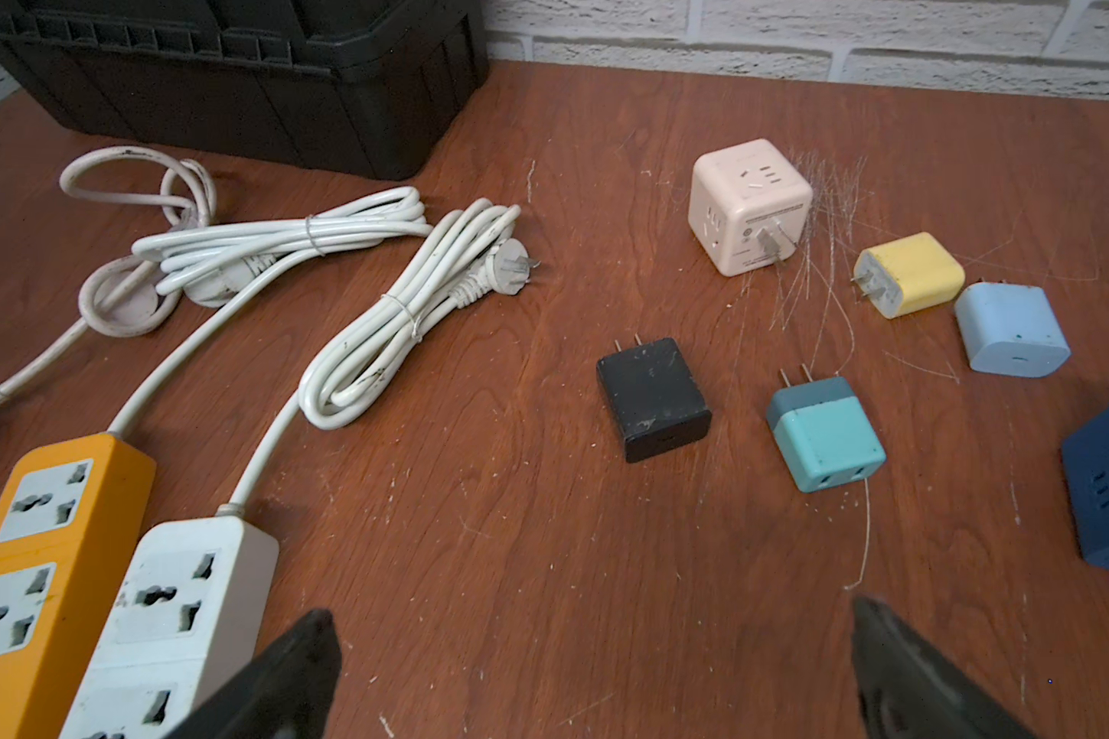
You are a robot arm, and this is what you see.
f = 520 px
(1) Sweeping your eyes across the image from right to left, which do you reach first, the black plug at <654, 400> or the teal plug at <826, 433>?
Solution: the teal plug
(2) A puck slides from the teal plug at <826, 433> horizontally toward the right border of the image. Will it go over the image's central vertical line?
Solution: no
